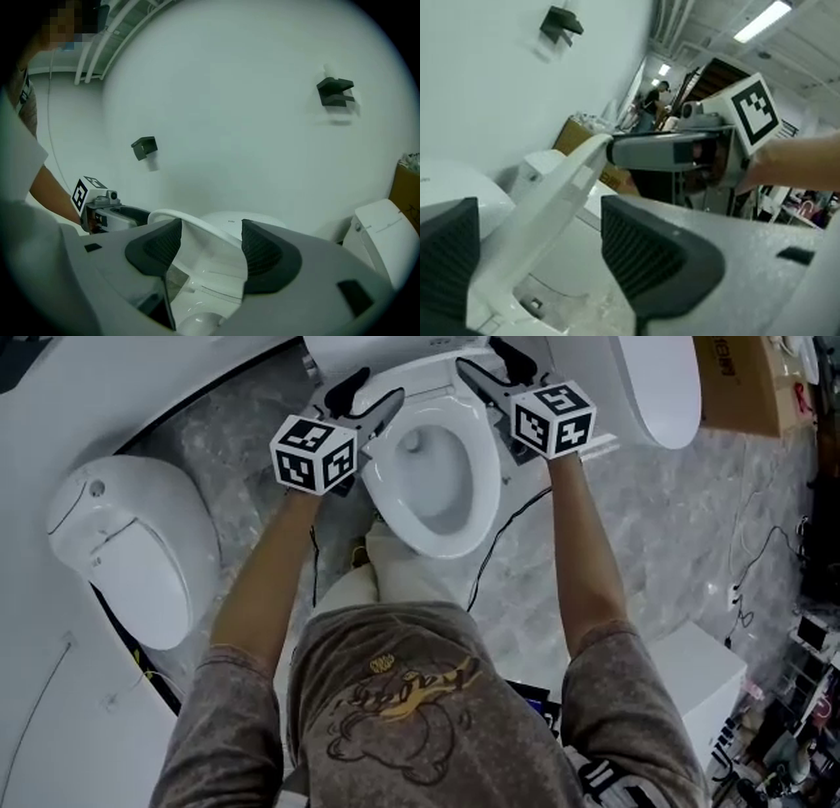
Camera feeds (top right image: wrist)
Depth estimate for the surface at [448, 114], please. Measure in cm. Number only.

42.3

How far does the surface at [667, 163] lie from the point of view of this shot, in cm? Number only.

20.7

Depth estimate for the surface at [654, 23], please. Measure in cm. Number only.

340.7

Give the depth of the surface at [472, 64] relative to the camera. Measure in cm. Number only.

39.8

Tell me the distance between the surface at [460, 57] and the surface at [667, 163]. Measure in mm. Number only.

504

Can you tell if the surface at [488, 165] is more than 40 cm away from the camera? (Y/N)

Y.

